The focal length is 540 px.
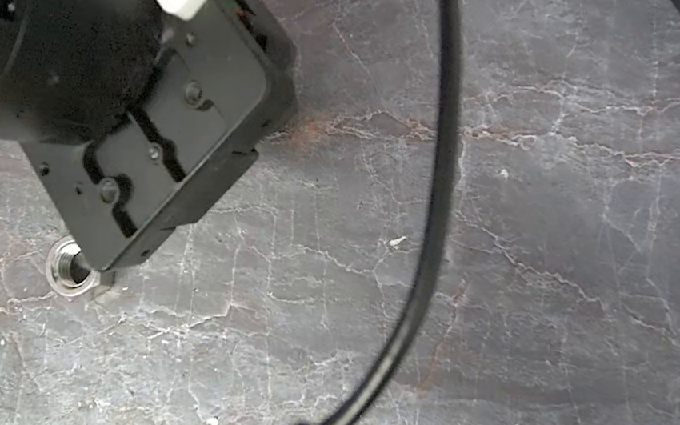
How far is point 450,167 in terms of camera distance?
0.212m

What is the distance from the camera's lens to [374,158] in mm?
218

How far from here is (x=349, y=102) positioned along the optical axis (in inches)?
8.81

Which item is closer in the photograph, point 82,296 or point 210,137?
point 210,137

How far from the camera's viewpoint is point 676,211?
207mm

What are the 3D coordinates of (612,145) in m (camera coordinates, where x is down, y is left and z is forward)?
(-0.024, -0.103, 0.213)

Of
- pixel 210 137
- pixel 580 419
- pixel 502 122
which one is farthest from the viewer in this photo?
pixel 502 122

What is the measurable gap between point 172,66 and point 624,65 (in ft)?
0.587

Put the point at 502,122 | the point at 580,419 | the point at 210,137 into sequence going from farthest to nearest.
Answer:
the point at 502,122 > the point at 580,419 > the point at 210,137

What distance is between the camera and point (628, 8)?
223 millimetres

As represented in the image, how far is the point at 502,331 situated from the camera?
203 mm

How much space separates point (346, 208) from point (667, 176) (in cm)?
12.0

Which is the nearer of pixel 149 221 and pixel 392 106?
pixel 149 221

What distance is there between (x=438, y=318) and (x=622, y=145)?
0.308 feet

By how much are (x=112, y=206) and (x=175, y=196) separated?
0.66 inches

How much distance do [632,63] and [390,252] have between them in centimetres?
11.7

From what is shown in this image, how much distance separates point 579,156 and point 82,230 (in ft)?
0.584

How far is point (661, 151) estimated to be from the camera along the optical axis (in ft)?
0.694

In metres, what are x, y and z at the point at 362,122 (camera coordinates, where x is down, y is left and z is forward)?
(-0.035, -0.008, 0.222)

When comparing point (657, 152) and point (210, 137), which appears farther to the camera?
point (657, 152)

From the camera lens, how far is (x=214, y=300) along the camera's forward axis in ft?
0.695

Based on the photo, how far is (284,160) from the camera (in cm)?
22.1

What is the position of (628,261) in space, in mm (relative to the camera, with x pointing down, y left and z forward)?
(17, -105, 205)
